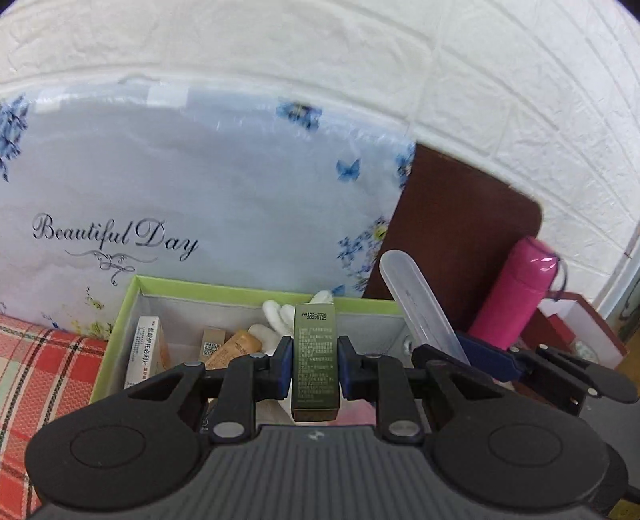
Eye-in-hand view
Query: Distance between the small olive box at [314, 355] and the spot at pixel [510, 214] please
(Unit: millimeters) No need to be exact.
Result: My estimate is 267 millimeters.
Query: Taking depth into account, what's the distance between the spot at pixel [381, 378] and the green box at [119, 332]? (Unit: millimeters) No need to be exact.
Result: 195 millimeters or so.
Query: I want the depth gap: how far behind the spot at pixel [381, 378] is the small olive box at [314, 355]? (Unit: millimeters) No need to be exact.
Result: The small olive box at [314, 355] is 42 millimeters farther back.
